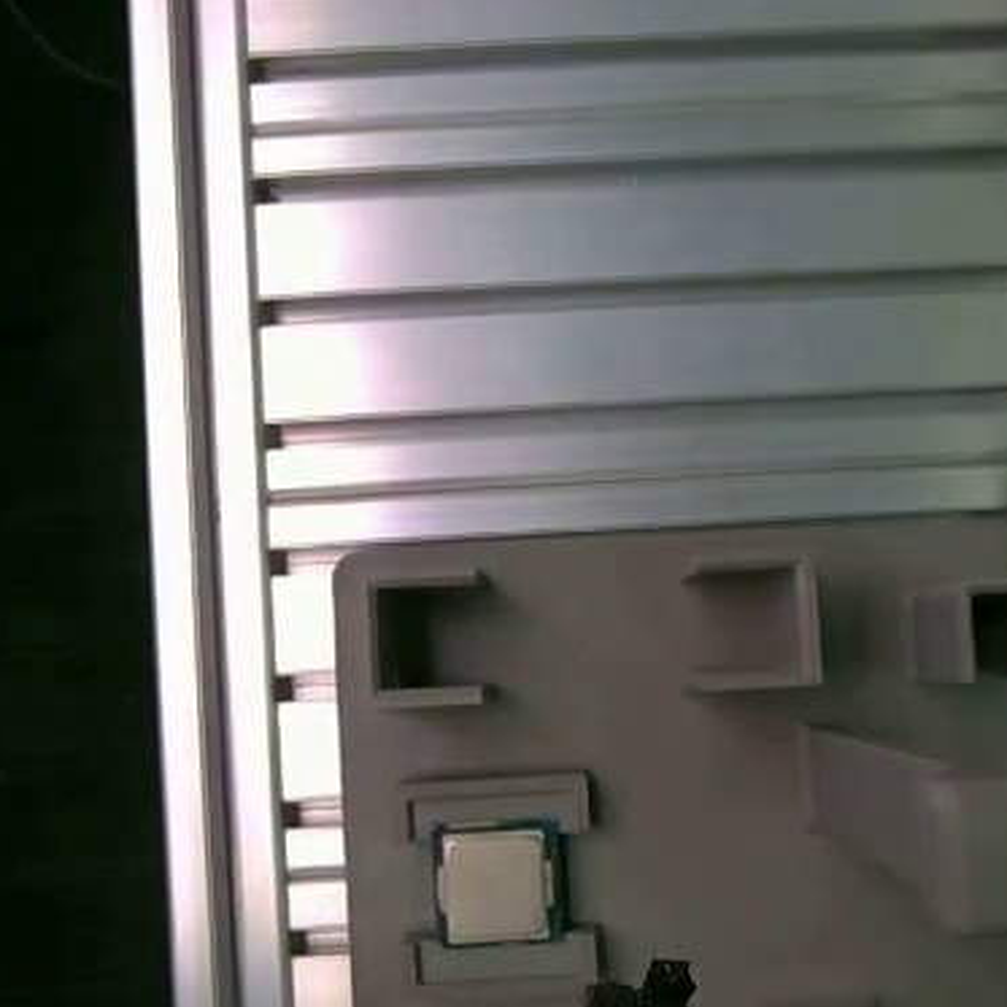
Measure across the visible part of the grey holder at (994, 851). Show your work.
Real size ≈ 2.8 cm
Opposite edges: (931, 916), (958, 770)
Size in the image = sqrt((958 - 931)^2 + (916 - 770)^2) = 148 px
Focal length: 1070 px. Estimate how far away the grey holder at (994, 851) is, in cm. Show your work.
Depth = focal length * real size / size in the image = 1070 * 2.8 / 148 = 20.2 cm
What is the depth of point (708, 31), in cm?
34.7
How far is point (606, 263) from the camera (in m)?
0.345
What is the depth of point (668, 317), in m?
0.345
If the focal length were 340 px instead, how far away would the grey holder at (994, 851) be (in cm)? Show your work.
Depth = focal length * real size / size in the image = 340 * 2.8 / 148 = 6.4 cm
